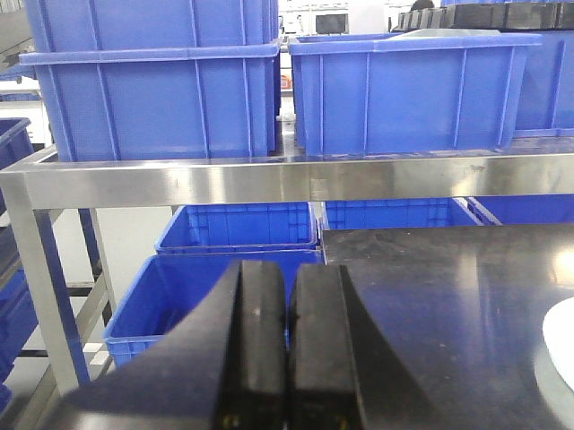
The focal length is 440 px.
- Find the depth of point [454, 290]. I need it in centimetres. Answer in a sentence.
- Point [454, 290] is at a depth of 48.7 centimetres.
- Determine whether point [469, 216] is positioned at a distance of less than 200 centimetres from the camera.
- Yep.
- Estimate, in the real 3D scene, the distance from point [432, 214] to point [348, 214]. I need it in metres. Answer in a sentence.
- The distance separating point [432, 214] and point [348, 214] is roughly 0.269 metres.
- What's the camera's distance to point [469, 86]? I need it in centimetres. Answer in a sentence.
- Point [469, 86] has a depth from the camera of 64.4 centimetres.
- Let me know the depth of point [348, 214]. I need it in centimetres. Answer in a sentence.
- The distance from the camera to point [348, 214] is 140.0 centimetres.
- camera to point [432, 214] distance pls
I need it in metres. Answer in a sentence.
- Point [432, 214] is at a depth of 1.410 metres.
